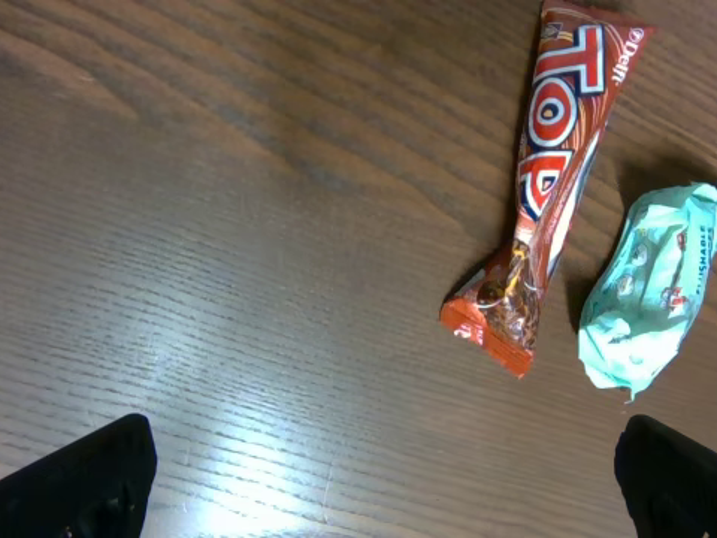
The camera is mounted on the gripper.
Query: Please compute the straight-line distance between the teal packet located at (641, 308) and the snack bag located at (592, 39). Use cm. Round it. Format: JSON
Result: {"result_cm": 13}
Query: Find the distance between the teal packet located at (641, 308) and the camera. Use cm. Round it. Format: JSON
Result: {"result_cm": 24}
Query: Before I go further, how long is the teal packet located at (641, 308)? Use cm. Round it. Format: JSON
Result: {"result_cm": 11}
